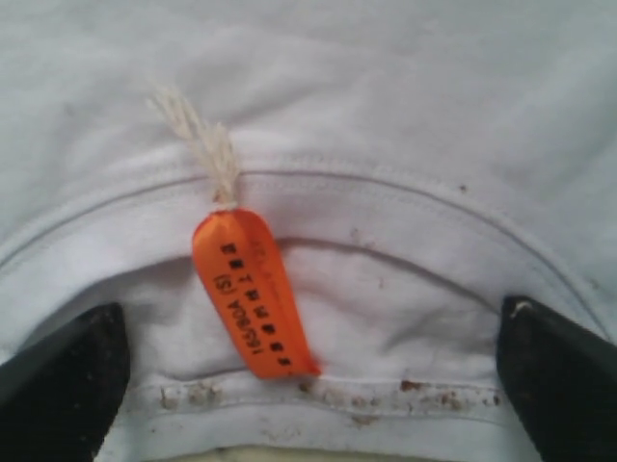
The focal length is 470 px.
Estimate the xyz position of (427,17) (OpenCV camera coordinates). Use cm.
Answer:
(2.6, -4.1, 10.3)

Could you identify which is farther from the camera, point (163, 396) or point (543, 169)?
point (163, 396)

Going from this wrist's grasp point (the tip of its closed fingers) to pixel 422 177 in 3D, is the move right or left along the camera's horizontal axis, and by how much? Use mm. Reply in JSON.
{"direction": "right", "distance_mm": 26}

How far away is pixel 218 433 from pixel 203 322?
3.5 centimetres

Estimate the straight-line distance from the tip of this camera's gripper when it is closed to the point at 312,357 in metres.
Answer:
0.01

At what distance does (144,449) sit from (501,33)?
0.14 meters

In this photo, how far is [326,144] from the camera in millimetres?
111

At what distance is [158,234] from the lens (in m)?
0.12

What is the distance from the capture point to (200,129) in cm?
11.1

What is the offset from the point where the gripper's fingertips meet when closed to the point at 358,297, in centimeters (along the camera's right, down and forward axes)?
(1.2, -0.9, 0.2)

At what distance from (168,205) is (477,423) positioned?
0.10 metres

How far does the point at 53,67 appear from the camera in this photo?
0.11 m

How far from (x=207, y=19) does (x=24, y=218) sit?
0.07 meters

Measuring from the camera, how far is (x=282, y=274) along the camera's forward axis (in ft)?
0.37

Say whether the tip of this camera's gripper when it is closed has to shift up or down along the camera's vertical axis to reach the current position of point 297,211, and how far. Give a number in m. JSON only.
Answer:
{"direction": "up", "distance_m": 0.031}

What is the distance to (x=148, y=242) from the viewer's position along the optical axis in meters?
0.12

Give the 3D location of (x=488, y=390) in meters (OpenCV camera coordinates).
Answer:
(0.048, 0.048, 0.126)

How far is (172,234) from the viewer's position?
11.9cm

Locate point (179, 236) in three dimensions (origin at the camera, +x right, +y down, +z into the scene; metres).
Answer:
(-0.032, 0.007, 0.119)

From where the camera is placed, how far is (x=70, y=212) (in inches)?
4.67

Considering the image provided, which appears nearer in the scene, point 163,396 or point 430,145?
point 430,145

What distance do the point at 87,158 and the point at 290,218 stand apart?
0.05m

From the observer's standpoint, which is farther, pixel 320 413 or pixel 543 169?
pixel 320 413

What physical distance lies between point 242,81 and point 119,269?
58 millimetres

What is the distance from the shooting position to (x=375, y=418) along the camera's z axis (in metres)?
0.13
